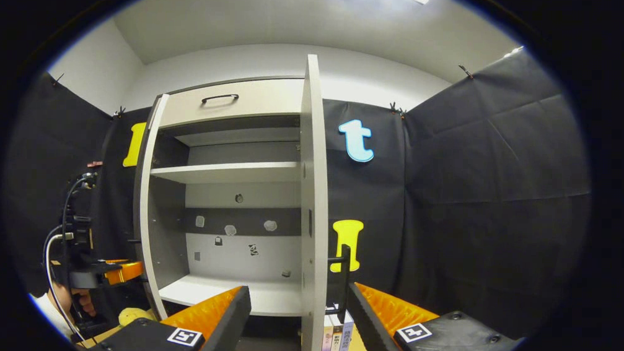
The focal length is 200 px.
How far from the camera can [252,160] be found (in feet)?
2.246

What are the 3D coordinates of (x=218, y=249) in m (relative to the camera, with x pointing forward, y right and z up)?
(0.609, -0.336, -0.295)

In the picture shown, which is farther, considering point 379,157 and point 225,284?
point 379,157

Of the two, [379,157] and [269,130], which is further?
[379,157]

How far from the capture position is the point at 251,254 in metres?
0.623

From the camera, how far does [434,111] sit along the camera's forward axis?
0.809m

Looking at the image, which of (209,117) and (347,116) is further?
(347,116)

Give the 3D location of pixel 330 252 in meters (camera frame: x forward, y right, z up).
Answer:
(0.795, 0.086, -0.376)

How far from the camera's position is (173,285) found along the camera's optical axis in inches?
16.58

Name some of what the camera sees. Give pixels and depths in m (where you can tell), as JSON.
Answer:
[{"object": "wall", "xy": [486, 187]}, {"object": "shoe cabinet", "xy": [227, 175], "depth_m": 0.507}]

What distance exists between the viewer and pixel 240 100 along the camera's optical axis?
18.18 inches

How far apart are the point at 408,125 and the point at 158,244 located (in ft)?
4.215

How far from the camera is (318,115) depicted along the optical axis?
0.718 feet

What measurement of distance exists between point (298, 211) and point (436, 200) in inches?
22.58

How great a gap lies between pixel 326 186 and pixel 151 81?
165.6 cm

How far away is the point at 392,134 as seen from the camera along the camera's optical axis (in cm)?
102.3

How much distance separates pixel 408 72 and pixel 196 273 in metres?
2.080

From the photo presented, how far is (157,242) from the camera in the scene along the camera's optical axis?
0.417m
